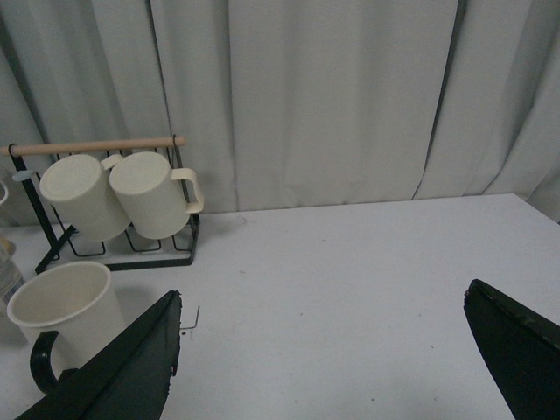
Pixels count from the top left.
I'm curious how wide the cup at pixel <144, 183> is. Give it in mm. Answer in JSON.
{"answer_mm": 100}
